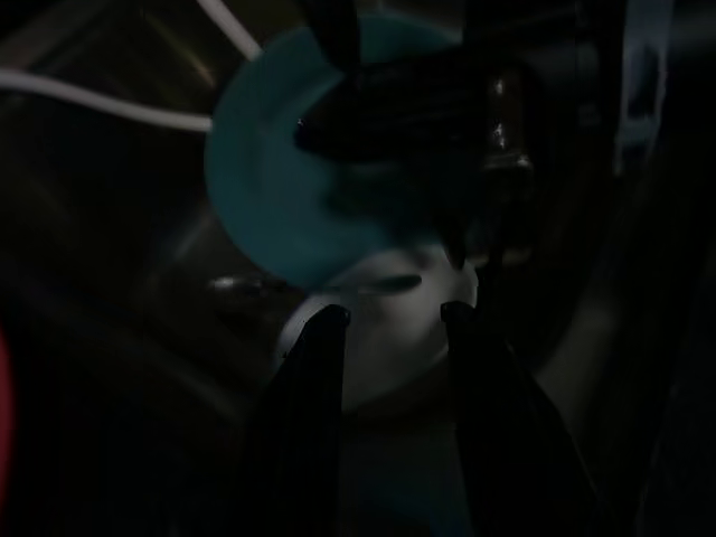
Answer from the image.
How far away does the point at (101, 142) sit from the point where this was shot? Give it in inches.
The camera is 12.9 inches from the point at (101, 142).
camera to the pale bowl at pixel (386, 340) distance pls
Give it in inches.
Its depth is about 11.9 inches.
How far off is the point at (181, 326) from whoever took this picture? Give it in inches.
Looks like 13.8 inches.
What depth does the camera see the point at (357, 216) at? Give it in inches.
Close to 13.7 inches.
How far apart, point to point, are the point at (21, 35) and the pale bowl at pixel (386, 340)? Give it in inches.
Approximately 12.4 inches.
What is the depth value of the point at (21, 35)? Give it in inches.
Somewhere near 11.8 inches.
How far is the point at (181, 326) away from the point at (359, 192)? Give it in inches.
It's about 6.8 inches.
